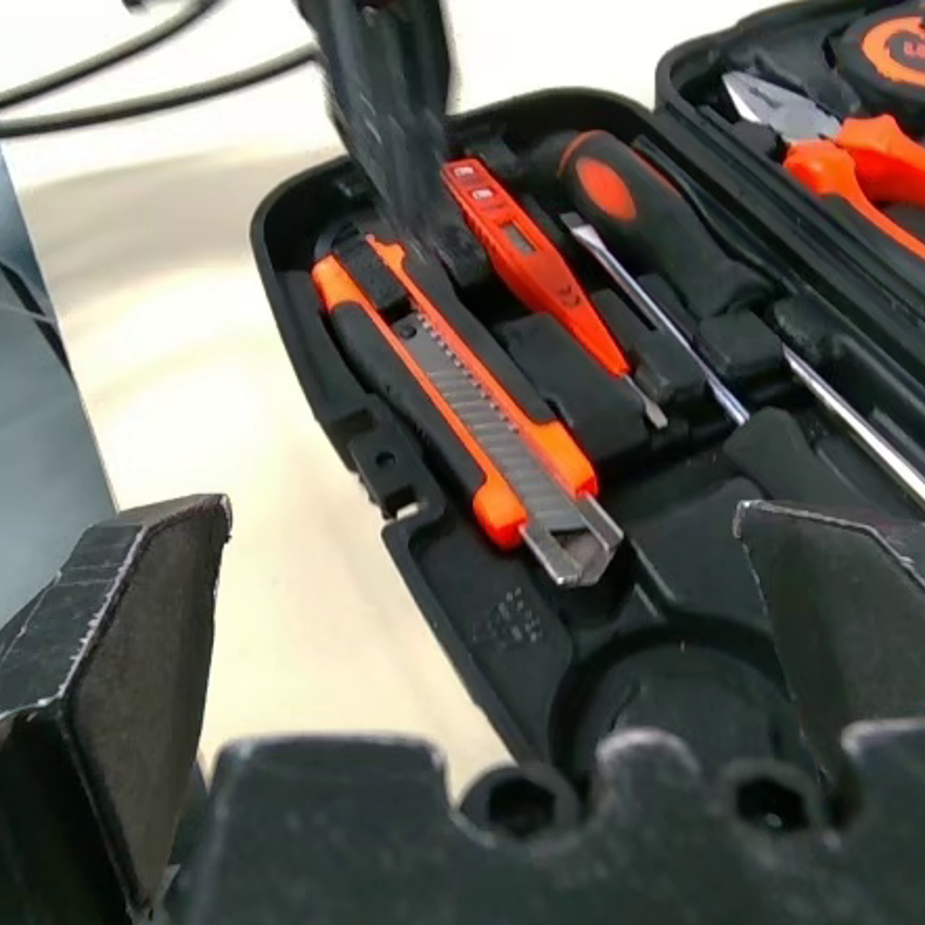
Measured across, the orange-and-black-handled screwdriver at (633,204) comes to 0.9 inches.
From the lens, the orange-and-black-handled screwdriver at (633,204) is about 10.0 inches away.
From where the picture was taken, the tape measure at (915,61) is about 10.9 inches away.
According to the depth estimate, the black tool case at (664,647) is 7.2 inches from the camera.
